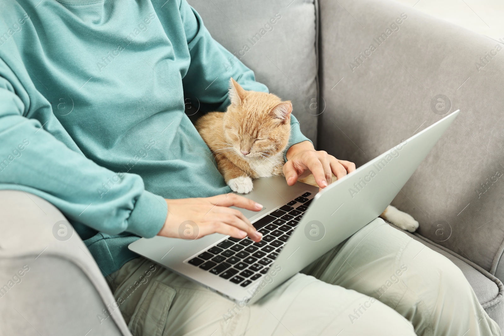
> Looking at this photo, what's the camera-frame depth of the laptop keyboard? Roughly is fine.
747 millimetres
